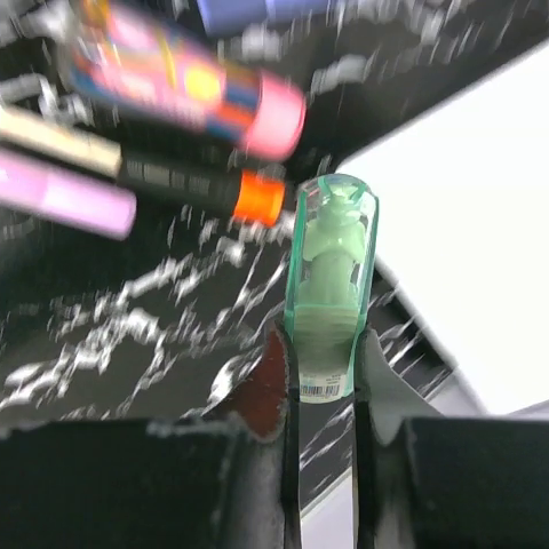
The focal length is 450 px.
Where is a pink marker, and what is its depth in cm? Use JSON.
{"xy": [12, 180], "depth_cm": 21.7}
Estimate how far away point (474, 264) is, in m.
0.376
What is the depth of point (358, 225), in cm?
11.3
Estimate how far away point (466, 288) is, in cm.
39.5
